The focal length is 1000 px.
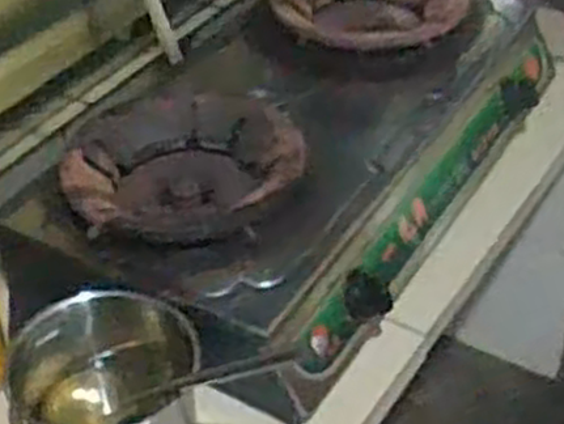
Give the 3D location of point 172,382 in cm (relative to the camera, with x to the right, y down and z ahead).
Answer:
(-10.4, 16.2, 94.0)

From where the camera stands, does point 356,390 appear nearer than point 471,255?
Yes

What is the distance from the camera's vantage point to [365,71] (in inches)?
50.04

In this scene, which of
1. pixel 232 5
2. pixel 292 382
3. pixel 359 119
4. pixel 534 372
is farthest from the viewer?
pixel 534 372

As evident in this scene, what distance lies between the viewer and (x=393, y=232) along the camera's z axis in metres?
1.063

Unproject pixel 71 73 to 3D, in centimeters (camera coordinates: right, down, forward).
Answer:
(-28.7, -18.9, 134.5)

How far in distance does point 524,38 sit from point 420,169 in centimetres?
35.7

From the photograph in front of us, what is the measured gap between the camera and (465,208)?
46.38 inches

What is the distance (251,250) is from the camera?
97.8 cm

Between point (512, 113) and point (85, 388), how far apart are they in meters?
0.655

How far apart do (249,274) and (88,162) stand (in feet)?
0.750

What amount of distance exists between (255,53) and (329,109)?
13.1 cm

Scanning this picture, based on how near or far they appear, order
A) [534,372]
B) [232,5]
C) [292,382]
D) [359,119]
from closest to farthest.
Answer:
[292,382] < [359,119] < [232,5] < [534,372]

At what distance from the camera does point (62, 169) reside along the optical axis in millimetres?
1021

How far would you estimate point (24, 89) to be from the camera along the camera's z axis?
1214 mm

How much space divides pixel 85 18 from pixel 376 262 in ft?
1.730

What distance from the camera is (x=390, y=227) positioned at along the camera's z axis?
105.6cm

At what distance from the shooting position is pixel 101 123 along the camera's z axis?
1.082 metres

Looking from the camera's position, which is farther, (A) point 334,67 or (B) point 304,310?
(A) point 334,67

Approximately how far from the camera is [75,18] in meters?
1.269

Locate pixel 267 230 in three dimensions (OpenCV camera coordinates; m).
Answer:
(-0.014, 0.018, 0.972)

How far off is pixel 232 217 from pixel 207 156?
0.461 feet

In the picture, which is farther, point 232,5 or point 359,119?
point 232,5
